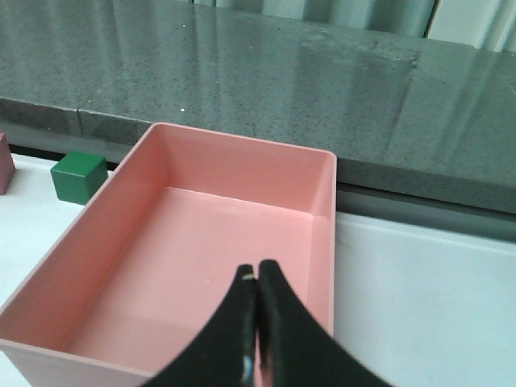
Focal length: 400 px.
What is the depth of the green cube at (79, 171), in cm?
53.1
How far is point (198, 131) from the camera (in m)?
0.508
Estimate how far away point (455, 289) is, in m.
0.481
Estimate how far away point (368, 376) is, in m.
0.063
